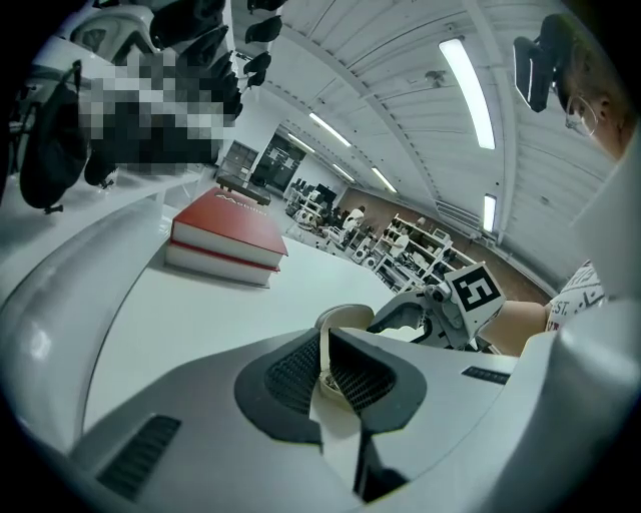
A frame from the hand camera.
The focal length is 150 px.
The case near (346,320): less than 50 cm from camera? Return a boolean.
true
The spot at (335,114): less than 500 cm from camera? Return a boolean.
true
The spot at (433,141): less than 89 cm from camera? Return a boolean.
false
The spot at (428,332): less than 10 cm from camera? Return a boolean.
false
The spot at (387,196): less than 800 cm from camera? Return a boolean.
true
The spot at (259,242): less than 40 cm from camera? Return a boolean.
true
